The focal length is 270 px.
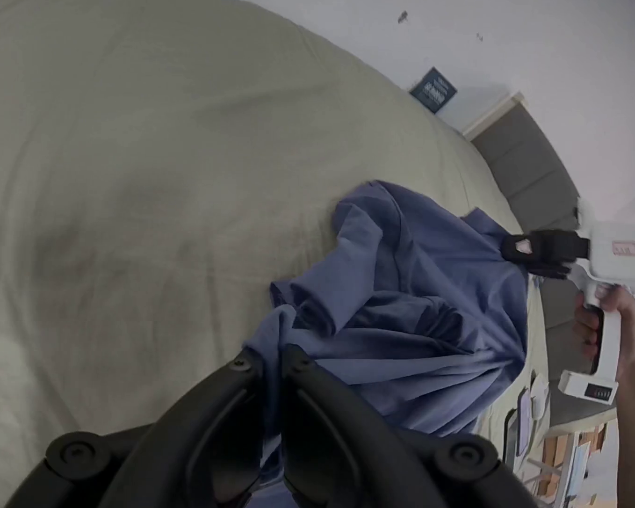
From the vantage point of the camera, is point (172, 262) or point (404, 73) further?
point (404, 73)

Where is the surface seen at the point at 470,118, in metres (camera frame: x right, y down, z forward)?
(0.684, -0.554, 0.936)

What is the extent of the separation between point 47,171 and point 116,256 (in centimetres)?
8.3

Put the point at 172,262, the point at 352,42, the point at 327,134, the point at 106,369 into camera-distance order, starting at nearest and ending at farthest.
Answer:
the point at 106,369, the point at 172,262, the point at 327,134, the point at 352,42

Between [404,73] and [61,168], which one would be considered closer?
[61,168]

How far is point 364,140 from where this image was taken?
0.375m

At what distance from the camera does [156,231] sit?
5.87 inches

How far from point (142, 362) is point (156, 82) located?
0.246 meters

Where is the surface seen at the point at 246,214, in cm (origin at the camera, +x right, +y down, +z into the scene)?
(-5.4, -3.0, 19.7)

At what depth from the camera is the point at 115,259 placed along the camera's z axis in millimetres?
127

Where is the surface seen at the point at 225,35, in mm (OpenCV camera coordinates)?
(-127, -331, 293)

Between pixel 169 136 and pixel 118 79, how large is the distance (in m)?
0.093

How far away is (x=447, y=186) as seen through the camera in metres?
0.523

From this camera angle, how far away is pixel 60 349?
90mm

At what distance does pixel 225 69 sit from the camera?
0.835 feet

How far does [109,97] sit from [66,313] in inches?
7.16

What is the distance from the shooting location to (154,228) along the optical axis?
149 mm

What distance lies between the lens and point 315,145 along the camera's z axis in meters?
0.288

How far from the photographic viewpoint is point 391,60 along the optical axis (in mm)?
699

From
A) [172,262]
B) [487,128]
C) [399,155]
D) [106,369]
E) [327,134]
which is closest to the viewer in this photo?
[106,369]

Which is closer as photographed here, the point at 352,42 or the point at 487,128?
the point at 352,42

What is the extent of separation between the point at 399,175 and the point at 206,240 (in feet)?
1.055

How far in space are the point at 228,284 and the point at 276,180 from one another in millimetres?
108
